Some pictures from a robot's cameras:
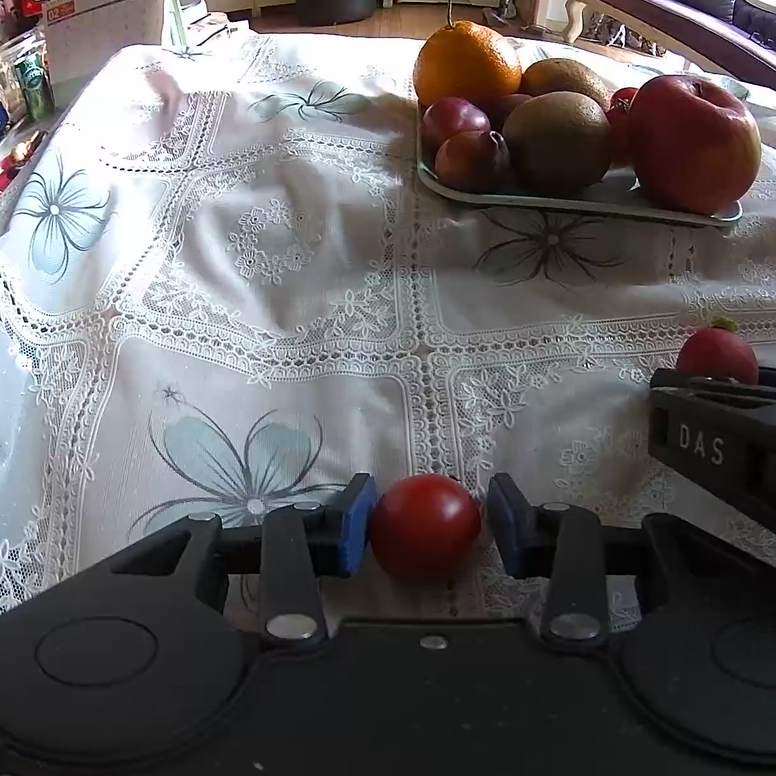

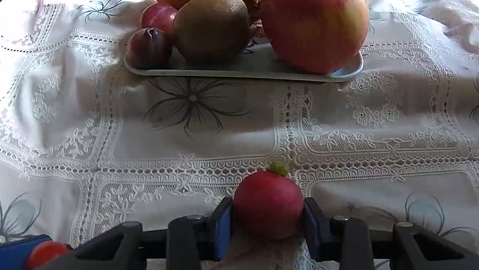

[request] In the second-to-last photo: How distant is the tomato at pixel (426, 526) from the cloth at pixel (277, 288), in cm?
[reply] Roughly 13.2 cm.
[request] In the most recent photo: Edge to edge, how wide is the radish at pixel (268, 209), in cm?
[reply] Roughly 3.1 cm.
